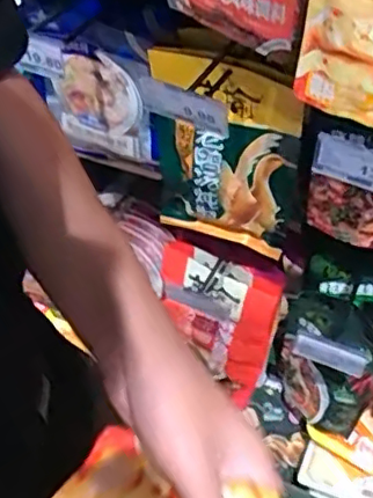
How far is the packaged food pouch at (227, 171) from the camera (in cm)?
86.0
